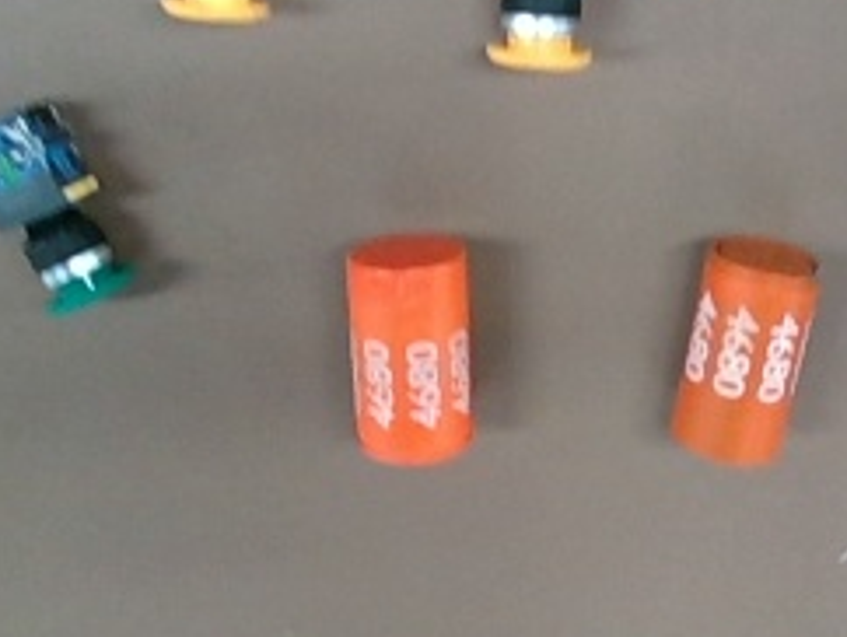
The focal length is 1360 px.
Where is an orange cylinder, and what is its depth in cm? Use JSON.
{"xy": [761, 285], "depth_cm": 49.8}
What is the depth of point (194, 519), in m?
0.59
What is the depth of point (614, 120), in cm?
52.5
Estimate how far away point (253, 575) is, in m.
0.60
